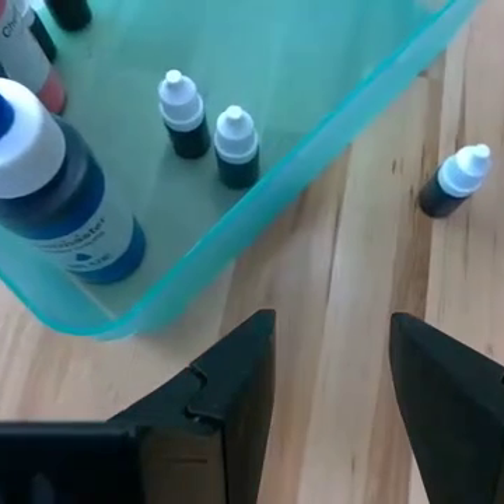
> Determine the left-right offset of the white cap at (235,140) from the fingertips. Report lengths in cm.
The horizontal offset in the image from the tool tip to the white cap at (235,140) is 3.6 centimeters to the left.
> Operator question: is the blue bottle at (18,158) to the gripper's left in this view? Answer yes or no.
yes
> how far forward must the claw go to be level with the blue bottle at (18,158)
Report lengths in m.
The blue bottle at (18,158) lies ahead of the gripper tips, along the gripper axis, by 0.020 meters.
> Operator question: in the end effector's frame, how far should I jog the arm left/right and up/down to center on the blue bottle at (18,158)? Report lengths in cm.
The sideways and vertical offset from the gripper's axis to the blue bottle at (18,158) is 8.2 centimeters to the left and 4.0 centimeters up.
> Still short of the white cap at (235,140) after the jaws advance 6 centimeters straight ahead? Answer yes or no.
yes
